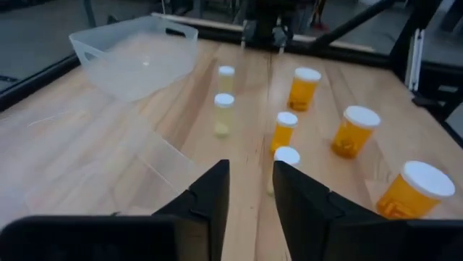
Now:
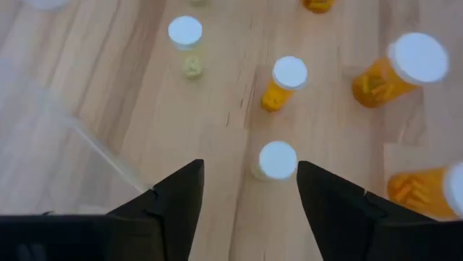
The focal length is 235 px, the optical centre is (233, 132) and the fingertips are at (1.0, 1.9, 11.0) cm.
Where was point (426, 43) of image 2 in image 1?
[363, 109]
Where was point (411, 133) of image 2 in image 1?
[381, 174]
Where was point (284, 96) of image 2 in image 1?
[286, 131]
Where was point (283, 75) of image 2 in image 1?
[283, 118]
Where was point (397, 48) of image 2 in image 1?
[348, 111]
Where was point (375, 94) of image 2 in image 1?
[347, 149]
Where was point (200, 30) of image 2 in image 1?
[233, 99]
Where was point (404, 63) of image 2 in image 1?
[354, 117]
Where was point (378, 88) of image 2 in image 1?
[348, 145]
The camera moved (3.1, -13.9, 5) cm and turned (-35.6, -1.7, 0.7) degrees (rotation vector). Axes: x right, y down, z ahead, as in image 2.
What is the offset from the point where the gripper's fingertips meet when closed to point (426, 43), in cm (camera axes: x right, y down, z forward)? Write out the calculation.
Match in image 1: (363, 109)
Lens distortion: small
Without the rotation = (363, 109) rotated by (35.6, 1.7, -0.7) degrees = (416, -79)
Parallax in y = -79 - 43 = -122 px
Pixels from centre = -79 - 132 = -211 px
Depth = (focal length * move down - pixels from centre * move ahead) / parallax = (235 * (-13.9) - (-211) * 5) / (-122) = (-3266.5 - (-1055)) / (-122) = -2211.5 / (-122) = 18.1 cm
Right of the camera ~ 15.1 cm
Down from the camera ~ -7.0 cm
From the fingertips = (right, down, depth) - fingertips = (15.1, -7.0, 18.1) - (1.0, 1.9, 11.0) = (14.1, -8.9, 7.1) cm
Is that point where the fingertips would close? no
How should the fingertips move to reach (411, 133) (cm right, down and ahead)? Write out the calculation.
Match in image 1: (381, 174)
Lens distortion: small
Without the rotation = (381, 174) rotated by (35.6, 1.7, -0.7) degrees = (405, 17)
Parallax in y = 17 - 133 = -116 px
Pixels from centre = 17 - 132 = -115 px
Depth = (focal length * move down - pixels from centre * move ahead) / parallax = (235 * (-13.9) - (-115) * 5) / (-116) = (-3266.5 - (-575)) / (-116) = -2691.5 / (-116) = 23.2 cm
Right of the camera ~ 17.8 cm
Down from the camera ~ 0.0 cm
From the fingertips = (right, down, depth) - fingertips = (17.8, 0.0, 23.2) - (1.0, 1.9, 11.0) = (16.8, -1.9, 12.2) cm
Is that point where the fingertips would close? no
